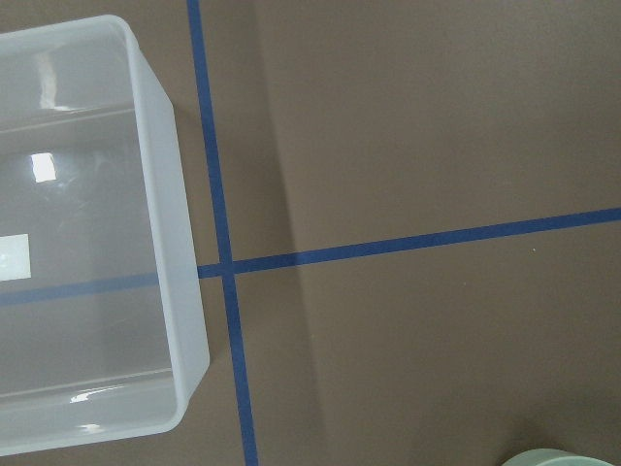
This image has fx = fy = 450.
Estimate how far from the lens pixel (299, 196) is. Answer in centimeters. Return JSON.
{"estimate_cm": 35.6}
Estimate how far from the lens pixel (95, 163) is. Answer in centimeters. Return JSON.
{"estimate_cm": 36.0}
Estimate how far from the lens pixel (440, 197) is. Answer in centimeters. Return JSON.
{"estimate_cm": 35.4}
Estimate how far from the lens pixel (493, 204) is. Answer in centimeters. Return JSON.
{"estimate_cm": 35.3}
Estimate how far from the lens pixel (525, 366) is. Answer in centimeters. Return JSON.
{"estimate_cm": 34.4}
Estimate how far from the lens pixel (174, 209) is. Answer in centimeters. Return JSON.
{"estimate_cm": 30.8}
